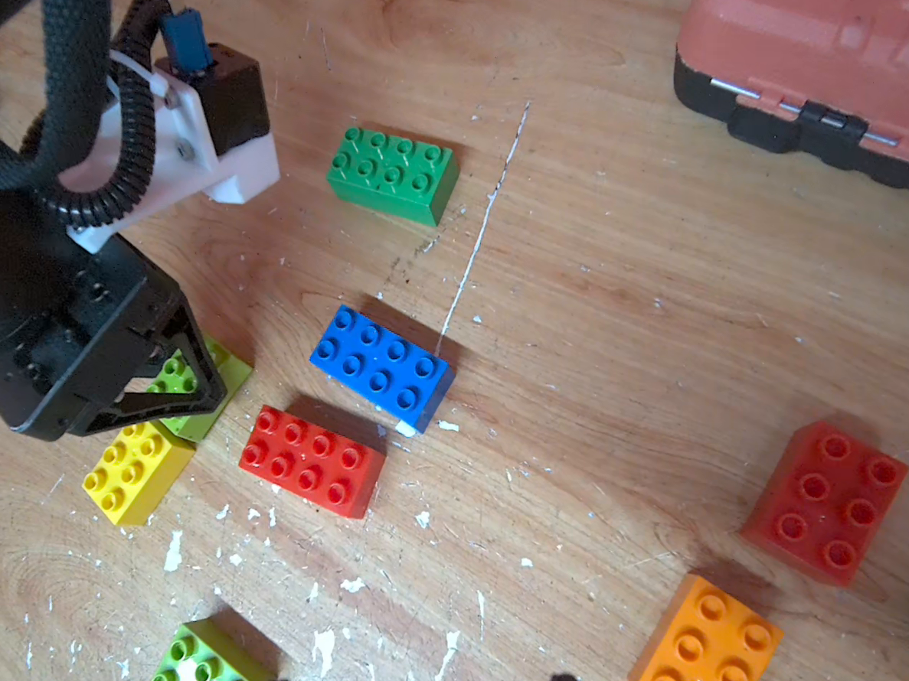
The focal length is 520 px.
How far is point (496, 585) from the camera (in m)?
0.230
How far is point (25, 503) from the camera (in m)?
0.305
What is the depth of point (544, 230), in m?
0.261
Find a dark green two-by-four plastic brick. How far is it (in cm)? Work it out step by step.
Position in the image: (391, 174)
Edges: (334, 155), (452, 191)
Apparent span = √((452 - 334)² + (191 - 155)²) = 123 px
True span ≈ 6.6 cm
Distance = focal length × true span / apparent span = 520 × 6.6 / 123 = 27.9 cm
